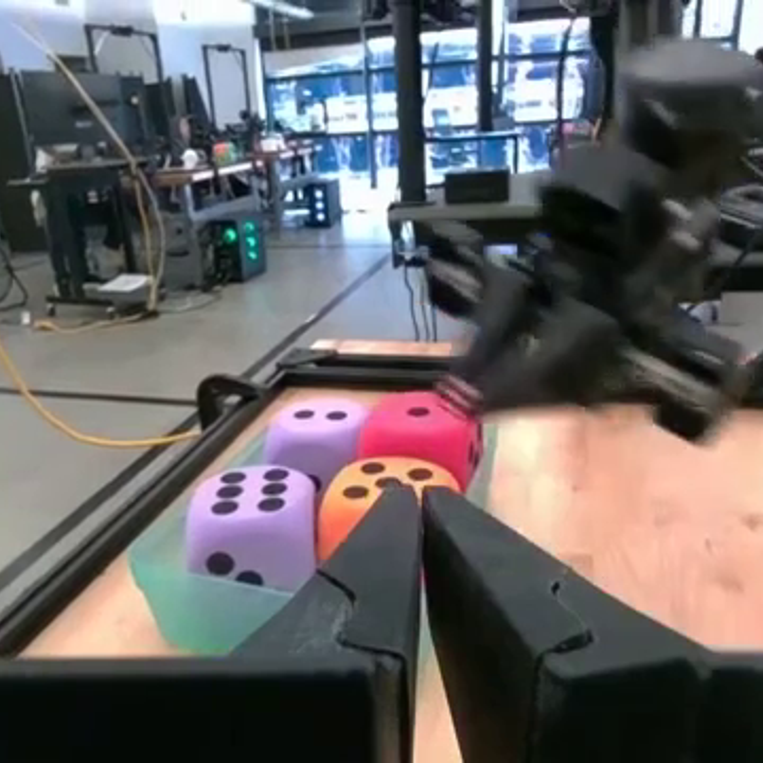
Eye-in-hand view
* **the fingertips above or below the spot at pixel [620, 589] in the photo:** Above
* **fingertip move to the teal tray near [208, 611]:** Left: 9.3 cm, down: 19.7 cm, forward: 22.6 cm
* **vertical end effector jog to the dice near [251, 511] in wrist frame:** Down: 15.3 cm
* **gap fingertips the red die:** 36.9 cm
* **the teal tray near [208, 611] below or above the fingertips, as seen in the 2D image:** Below
